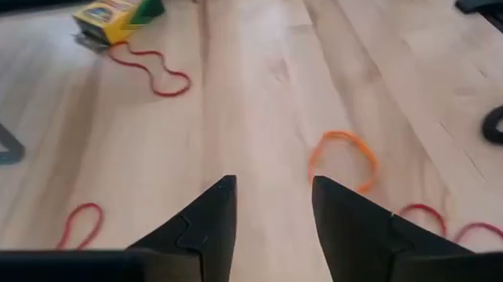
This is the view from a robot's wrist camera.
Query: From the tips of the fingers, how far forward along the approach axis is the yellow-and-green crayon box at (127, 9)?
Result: 13.4 in.
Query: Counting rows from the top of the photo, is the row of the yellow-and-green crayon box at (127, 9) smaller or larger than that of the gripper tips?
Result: Smaller.
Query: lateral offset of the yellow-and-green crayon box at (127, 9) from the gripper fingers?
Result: Left 6.7 in.
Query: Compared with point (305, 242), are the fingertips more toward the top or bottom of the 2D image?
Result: Top.
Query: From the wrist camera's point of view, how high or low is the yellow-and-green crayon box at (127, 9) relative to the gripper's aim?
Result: Up 3.0 in.
